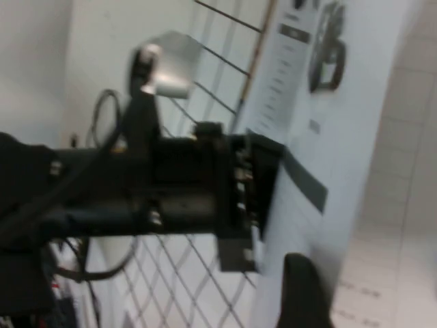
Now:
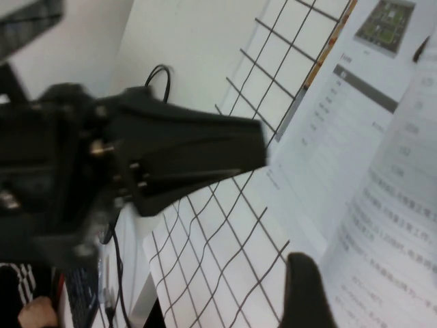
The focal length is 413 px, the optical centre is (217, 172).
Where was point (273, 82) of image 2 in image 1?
[212, 98]
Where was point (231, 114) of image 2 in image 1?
[179, 135]
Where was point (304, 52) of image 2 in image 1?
[235, 65]
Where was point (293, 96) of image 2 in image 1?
[233, 110]
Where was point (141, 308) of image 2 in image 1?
out of view
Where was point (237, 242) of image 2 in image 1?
[205, 268]
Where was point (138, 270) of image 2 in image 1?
[115, 308]
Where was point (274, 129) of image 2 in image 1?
hidden
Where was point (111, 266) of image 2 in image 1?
[89, 307]
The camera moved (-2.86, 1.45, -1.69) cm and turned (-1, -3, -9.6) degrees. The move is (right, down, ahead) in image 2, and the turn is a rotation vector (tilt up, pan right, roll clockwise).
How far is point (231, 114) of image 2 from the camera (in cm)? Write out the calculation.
In image 1: (179, 135)
Lens distortion: small
Corrected for the turn = (179, 135) rotated by (1, 3, 9.6) degrees = (208, 124)
Shift in x = 208 − 231 = -23 px
Pixels from centre = 208 − 217 = -9 px
Depth = (focal length × move right − pixels from centre × move ahead) ÷ shift = (413 × (-2.86) − (-9) × (-1.69)) ÷ (-23) = (-1181.18 − 15.21) ÷ (-23) = -1196.39 ÷ (-23) = 52.0 cm
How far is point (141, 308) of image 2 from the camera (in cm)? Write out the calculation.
In image 1: out of view, so can't triangulate
Depth by eye ≈ 71.8 cm
